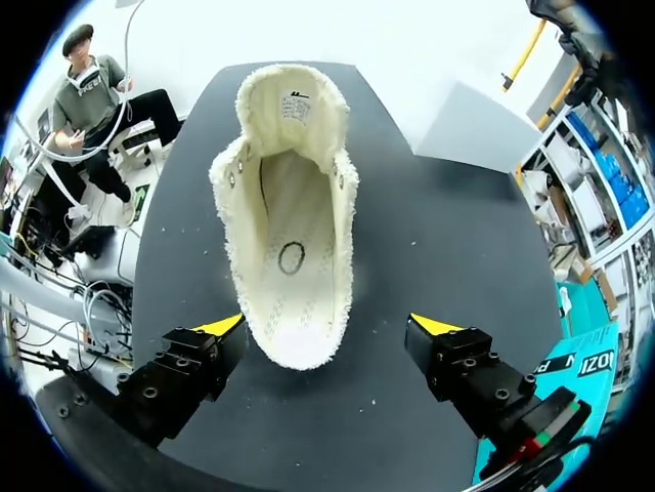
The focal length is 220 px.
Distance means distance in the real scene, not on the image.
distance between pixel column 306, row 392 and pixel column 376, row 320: 3.5 inches
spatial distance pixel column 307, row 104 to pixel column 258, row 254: 4.8 inches
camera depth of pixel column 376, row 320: 7.3 inches
